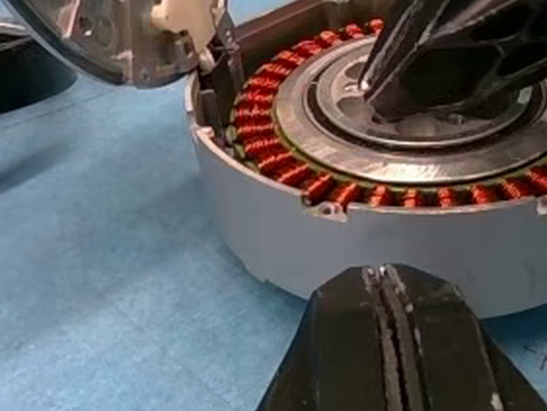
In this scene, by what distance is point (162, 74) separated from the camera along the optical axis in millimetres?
149

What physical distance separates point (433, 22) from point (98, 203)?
9.4 centimetres

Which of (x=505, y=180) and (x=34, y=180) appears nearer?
(x=505, y=180)

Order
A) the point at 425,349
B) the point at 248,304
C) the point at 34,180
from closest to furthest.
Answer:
1. the point at 425,349
2. the point at 248,304
3. the point at 34,180

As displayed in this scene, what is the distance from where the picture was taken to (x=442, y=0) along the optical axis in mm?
123

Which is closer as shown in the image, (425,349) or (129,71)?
(425,349)

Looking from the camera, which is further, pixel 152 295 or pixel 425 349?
pixel 152 295

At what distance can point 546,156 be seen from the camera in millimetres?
131

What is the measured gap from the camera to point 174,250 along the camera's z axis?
167 millimetres

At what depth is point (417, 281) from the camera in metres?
0.087

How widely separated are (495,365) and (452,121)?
2.87 inches

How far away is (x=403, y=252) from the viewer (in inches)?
4.53

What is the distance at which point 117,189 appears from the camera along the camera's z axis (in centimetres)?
18.7

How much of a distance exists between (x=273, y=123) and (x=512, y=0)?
0.175 feet

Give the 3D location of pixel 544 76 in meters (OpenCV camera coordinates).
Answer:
(0.049, -0.023, 0.135)

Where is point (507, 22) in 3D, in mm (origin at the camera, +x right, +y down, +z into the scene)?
(38, -29, 120)

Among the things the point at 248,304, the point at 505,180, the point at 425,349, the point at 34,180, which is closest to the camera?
the point at 425,349

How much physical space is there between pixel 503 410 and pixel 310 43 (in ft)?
0.407

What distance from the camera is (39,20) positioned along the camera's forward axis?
119 millimetres

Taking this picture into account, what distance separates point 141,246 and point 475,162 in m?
0.076

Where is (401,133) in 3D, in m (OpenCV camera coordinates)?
(0.024, -0.013, 0.138)

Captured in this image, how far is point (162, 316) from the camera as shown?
0.151m

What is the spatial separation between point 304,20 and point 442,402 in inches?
5.08
